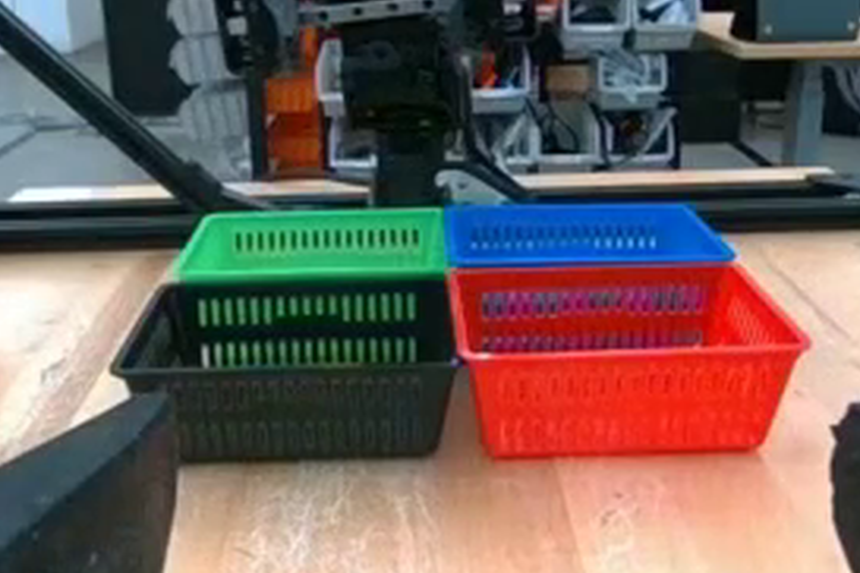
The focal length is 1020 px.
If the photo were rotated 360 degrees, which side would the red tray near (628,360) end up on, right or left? Right
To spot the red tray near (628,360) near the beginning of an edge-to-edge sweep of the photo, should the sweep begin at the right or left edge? Right
